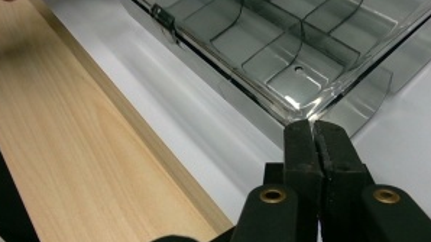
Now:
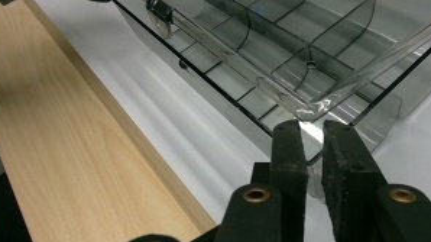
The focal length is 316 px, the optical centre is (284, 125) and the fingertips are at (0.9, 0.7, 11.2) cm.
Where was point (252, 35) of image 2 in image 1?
[244, 12]
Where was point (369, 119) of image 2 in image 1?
[358, 91]
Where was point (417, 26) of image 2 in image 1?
[410, 4]
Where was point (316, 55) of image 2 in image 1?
[309, 32]
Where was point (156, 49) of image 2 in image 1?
[148, 26]
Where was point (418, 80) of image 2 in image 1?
[408, 55]
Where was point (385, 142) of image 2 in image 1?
[376, 117]
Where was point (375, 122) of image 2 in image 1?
[365, 95]
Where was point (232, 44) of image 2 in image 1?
[225, 21]
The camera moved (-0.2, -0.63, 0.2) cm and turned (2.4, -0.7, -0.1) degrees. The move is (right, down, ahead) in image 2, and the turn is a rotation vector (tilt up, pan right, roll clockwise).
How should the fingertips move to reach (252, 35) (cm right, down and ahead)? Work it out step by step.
Match in image 1: (244, 12)
Lens distortion: small
With the camera's turn undone = (244, 12) rotated by (-2.4, 0.7, 0.1) degrees = (249, 27)
Disparity in y = 27 - 35 = -8 px, too small to triangulate
Estimated depth ~ 22.0 cm
Right of the camera = (x - centre x) * depth / focal length = (252 - 284) * 22.0 / 316 = -2.2 cm
Down from the camera = (y - centre y) * depth / focal length = (35 - 125) * 22.0 / 316 = -6.3 cm
From the fingertips = (right, down, depth) - fingertips = (-2.2, -6.3, 22.0) - (0.9, 0.7, 11.2) = (-3.1, -7.0, 10.8) cm
Would the fingertips close on that exact spot? no
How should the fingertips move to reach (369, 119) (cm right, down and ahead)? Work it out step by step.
Match in image 1: (358, 91)
Lens distortion: small
With the camera's turn undone = (358, 91) rotated by (-2.4, 0.7, 0.1) degrees = (362, 104)
Disparity in y = 104 - 119 = -15 px
Pixels from centre = 104 - 125 = -21 px
Depth = (focal length * move down - pixels from centre * move ahead) / disparity = (316 * (-0.63) - (-21) * 0.2) / (-15) = (-199.08 - (-4.2)) / (-15) = -194.88 / (-15) = 13.0 cm
Right of the camera = (x - centre x) * depth / focal length = (369 - 284) * 13.0 / 316 = 3.5 cm
Down from the camera = (y - centre y) * depth / focal length = (119 - 125) * 13.0 / 316 = -0.2 cm
From the fingertips = (right, down, depth) - fingertips = (3.5, -0.2, 13.0) - (0.9, 0.7, 11.2) = (2.6, -0.9, 1.8) cm
Would the fingertips close on that exact spot? no
